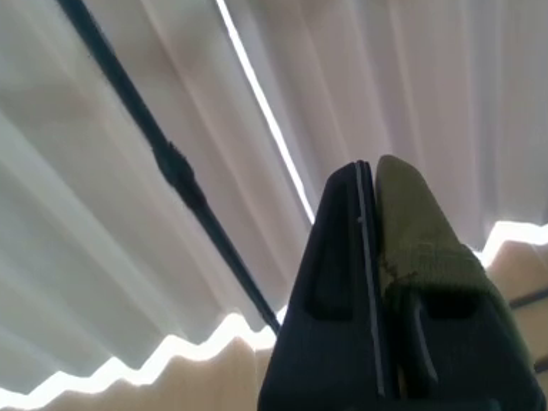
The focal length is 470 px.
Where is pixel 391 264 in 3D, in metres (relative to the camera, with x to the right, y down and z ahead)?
(0.022, 0.011, 0.087)

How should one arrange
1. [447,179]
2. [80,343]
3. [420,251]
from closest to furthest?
[420,251], [447,179], [80,343]

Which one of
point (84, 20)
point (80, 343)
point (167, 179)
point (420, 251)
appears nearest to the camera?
point (420, 251)

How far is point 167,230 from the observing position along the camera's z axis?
41.11 inches

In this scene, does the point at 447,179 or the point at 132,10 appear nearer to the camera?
the point at 132,10

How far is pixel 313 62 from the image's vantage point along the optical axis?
803 millimetres

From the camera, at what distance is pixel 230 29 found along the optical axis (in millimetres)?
718

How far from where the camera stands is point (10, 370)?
132.0 centimetres

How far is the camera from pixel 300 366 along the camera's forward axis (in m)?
0.07

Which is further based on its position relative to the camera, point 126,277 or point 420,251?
point 126,277

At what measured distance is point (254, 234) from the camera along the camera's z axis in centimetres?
110.2

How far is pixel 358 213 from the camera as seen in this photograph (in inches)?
3.90

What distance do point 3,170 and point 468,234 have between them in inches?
39.02

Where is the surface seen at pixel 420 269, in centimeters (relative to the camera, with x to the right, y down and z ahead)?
(2.7, 1.1, 8.3)

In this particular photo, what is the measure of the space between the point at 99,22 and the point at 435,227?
28.99 inches

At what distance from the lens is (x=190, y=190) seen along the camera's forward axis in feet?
1.84

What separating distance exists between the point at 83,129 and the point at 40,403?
93.4 centimetres

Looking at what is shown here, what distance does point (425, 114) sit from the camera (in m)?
0.89

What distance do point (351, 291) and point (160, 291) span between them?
1.14 meters

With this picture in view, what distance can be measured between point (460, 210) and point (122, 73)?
2.764ft

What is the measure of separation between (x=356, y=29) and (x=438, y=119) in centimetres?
26.5

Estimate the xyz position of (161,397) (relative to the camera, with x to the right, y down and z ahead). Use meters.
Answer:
(-0.288, 0.501, 1.283)
